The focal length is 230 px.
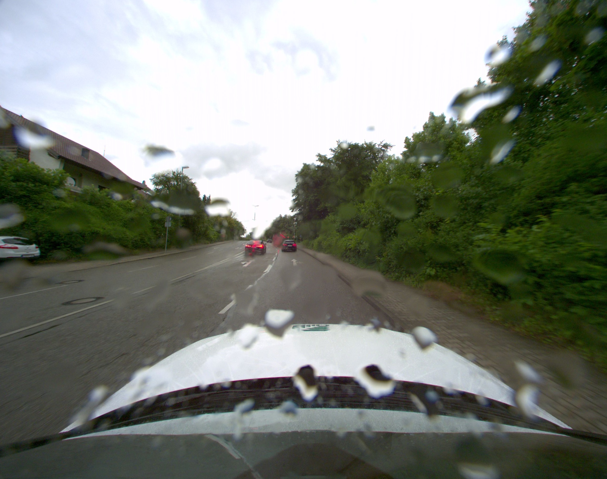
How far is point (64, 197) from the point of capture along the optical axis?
50.5 feet

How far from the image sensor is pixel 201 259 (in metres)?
17.1

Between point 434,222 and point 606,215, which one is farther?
point 434,222

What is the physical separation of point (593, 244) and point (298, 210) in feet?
136

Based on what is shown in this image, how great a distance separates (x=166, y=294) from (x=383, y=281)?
6.68 metres

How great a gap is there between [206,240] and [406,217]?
1783 inches

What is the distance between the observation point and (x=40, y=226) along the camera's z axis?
13.1 m

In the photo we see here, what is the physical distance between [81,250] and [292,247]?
18344 mm

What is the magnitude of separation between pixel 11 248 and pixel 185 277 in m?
9.81

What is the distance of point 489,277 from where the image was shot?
4.45 meters

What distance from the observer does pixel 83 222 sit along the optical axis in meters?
15.1

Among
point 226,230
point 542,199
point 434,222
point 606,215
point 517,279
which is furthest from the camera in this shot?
point 226,230

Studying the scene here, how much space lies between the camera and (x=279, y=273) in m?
10.0

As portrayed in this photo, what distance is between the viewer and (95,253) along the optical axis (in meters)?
14.9

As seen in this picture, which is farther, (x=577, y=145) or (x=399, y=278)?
(x=399, y=278)

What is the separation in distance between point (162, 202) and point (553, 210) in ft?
113

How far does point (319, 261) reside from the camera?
15.3 m

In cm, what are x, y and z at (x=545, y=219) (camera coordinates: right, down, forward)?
(364, -28, 347)

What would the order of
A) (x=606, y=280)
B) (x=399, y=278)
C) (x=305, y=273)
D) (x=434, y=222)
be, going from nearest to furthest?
(x=606, y=280)
(x=434, y=222)
(x=399, y=278)
(x=305, y=273)

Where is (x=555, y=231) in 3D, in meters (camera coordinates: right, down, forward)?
(3.87, -0.10, 3.55)

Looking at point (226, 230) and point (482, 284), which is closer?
point (482, 284)

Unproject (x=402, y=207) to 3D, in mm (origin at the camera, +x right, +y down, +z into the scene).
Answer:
(3534, -1119, 8501)

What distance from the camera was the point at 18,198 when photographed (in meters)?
13.7
